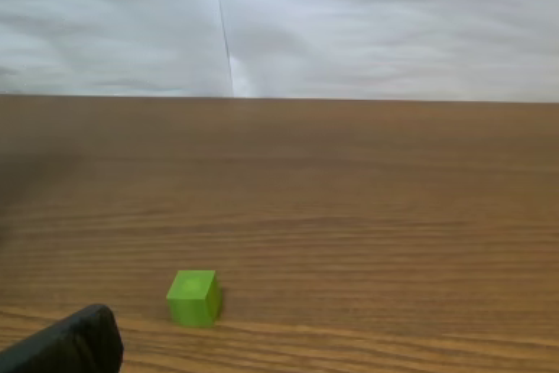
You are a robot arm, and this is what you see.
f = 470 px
Which way is the green cube from the gripper, left or right?
a) right
b) left
b)
Distance from the jaw tips to the green cube along the approach axis?
a) 8.8 cm
b) 4.9 cm
c) 2.7 cm
d) 16.1 cm
d)
